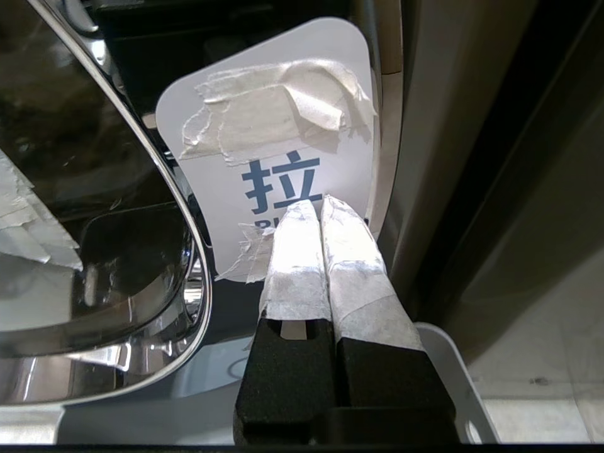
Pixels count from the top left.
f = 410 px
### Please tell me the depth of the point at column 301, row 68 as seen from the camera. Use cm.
13.4

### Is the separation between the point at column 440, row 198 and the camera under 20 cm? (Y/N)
N

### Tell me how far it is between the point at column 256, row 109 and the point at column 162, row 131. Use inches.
1.3

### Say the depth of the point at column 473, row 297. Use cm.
35.1

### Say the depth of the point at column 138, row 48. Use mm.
123

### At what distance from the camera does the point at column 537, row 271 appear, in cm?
29.7

